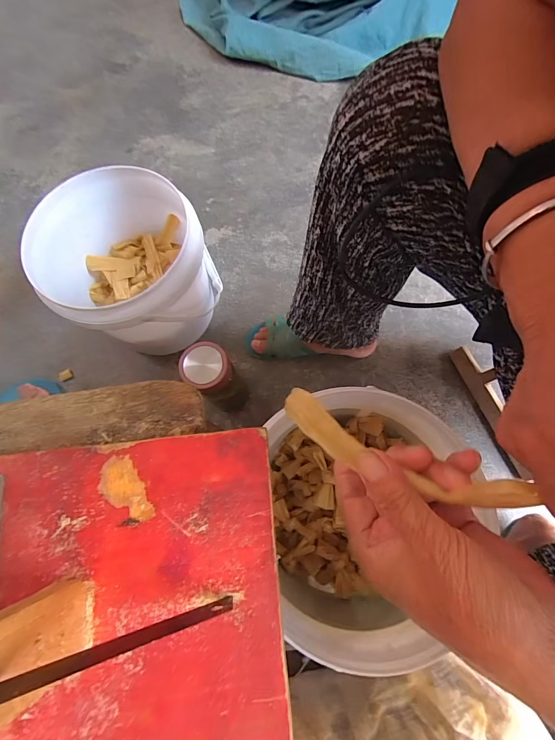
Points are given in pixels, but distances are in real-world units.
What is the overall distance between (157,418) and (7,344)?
69.6 cm

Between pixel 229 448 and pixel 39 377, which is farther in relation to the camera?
pixel 39 377

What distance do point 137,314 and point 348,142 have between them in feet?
1.123

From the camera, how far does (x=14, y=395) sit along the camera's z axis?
25.45 inches

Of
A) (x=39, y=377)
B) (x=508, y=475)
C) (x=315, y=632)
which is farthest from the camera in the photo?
(x=39, y=377)

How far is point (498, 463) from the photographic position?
1.960 ft

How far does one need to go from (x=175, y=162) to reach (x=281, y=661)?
0.945 metres

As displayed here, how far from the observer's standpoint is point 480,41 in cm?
20.0

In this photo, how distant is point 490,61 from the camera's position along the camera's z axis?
19.3 centimetres

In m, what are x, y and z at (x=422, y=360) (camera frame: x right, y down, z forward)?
(0.272, -0.017, 0.661)

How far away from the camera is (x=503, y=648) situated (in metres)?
0.144

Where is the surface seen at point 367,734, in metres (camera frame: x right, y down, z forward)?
(0.098, 0.397, 0.385)

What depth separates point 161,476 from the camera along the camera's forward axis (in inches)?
7.44

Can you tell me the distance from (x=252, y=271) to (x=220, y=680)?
672 millimetres

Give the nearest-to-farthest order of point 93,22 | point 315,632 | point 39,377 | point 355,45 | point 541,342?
point 541,342 < point 315,632 < point 39,377 < point 355,45 < point 93,22

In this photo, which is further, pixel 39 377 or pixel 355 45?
pixel 355 45

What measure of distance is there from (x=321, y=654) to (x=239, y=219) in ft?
2.472

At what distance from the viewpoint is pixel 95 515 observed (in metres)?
0.184

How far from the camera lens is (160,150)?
33.28 inches

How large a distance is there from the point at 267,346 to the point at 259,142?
52.5 centimetres

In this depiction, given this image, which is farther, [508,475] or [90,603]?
[508,475]

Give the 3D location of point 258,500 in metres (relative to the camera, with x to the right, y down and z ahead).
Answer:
(-0.010, 0.067, 0.182)

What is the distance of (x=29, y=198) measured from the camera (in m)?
0.807
